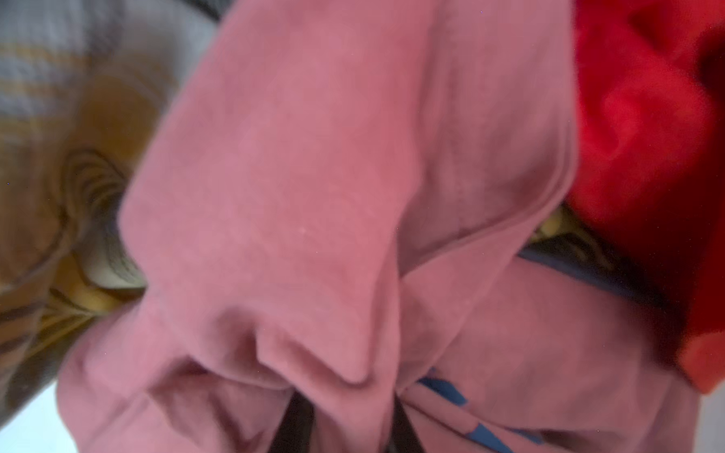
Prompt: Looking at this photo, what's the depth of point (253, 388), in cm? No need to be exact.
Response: 8

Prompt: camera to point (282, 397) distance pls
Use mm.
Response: 82

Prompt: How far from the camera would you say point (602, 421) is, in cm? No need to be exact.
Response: 9

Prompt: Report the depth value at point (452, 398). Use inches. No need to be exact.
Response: 4

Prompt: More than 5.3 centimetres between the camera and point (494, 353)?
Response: yep

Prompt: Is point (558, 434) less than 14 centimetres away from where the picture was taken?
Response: yep

